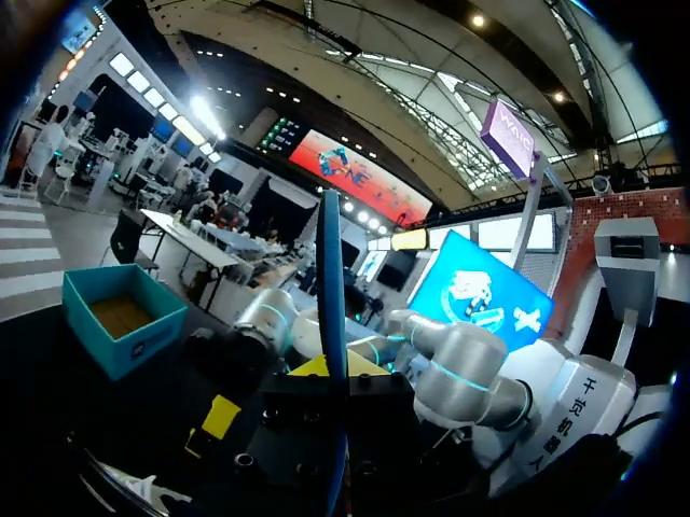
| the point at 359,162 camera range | 6076mm |
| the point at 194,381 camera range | 515mm |
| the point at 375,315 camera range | 5136mm |
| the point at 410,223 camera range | 6289mm |
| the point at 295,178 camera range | 6084mm |
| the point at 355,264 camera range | 6330mm |
